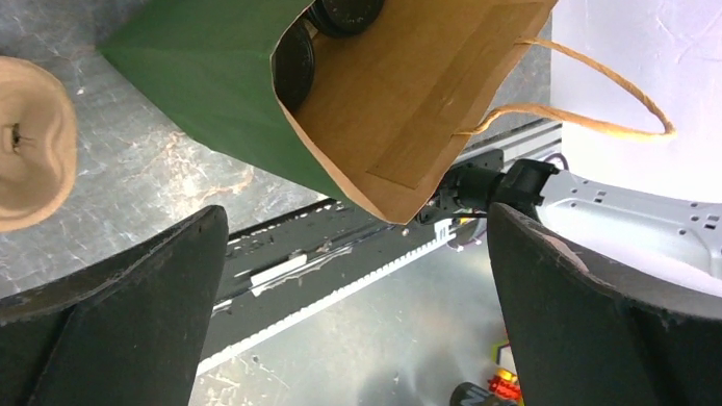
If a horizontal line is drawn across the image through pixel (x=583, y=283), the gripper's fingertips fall above it.
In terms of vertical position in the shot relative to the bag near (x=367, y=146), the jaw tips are further down.
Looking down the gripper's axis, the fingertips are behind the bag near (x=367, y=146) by 10.3 cm.
